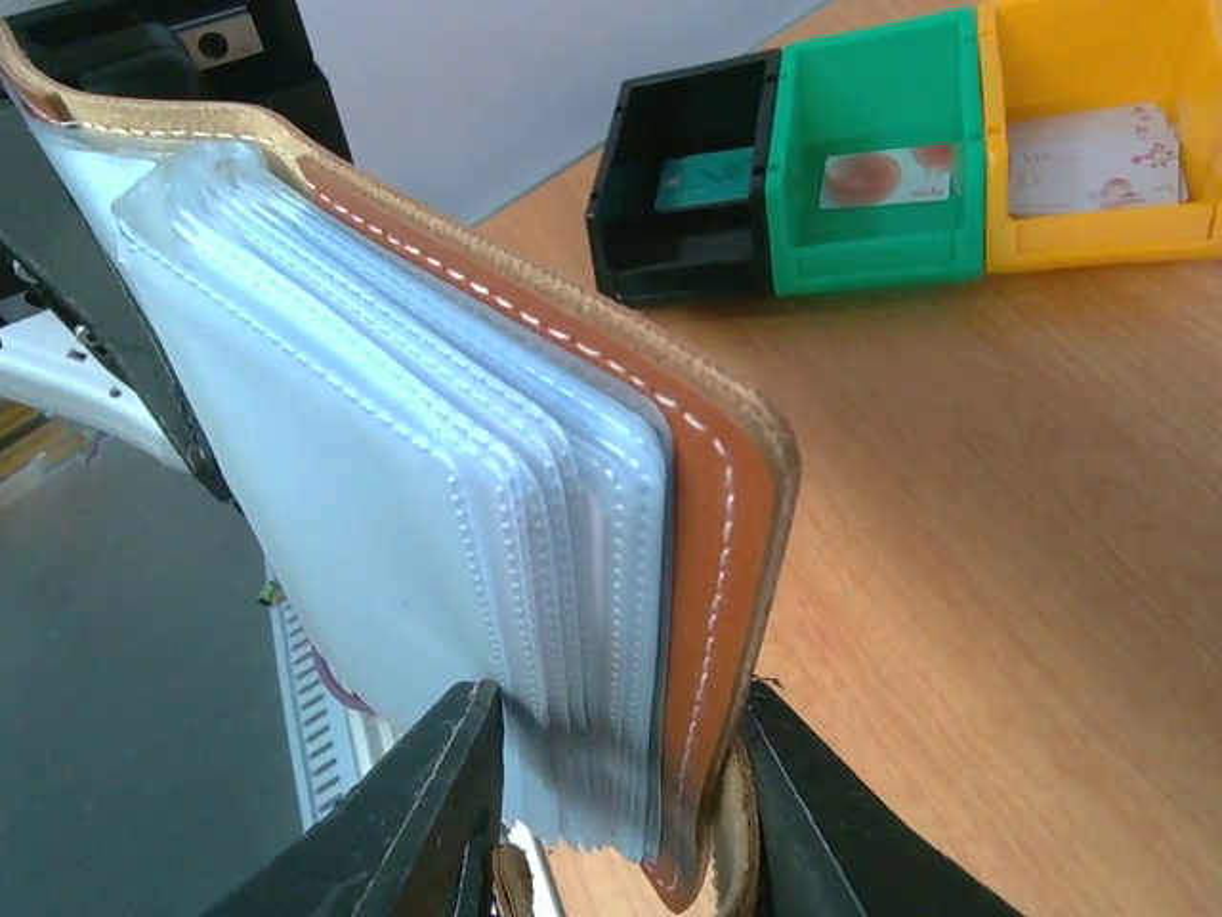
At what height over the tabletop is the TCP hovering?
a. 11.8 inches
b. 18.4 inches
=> a
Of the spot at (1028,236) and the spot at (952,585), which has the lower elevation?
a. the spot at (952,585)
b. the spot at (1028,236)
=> a
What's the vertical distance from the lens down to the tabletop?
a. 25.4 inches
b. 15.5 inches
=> b
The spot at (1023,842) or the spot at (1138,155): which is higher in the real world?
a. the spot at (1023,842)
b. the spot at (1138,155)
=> b
